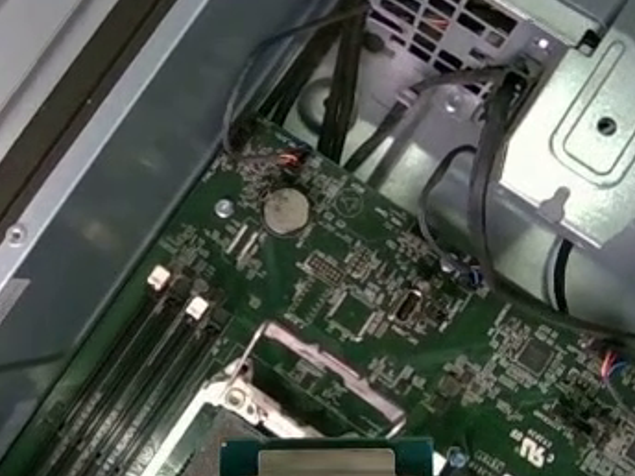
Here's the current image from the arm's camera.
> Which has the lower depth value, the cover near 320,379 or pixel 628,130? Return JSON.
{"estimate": "pixel 628,130"}
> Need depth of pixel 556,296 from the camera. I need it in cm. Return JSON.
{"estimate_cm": 32.7}
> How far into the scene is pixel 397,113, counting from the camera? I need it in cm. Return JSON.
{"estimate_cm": 34.2}
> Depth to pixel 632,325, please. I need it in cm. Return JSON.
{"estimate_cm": 33.4}
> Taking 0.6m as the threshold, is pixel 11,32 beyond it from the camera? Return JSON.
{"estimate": false}
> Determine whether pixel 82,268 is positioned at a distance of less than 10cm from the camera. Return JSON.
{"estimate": false}
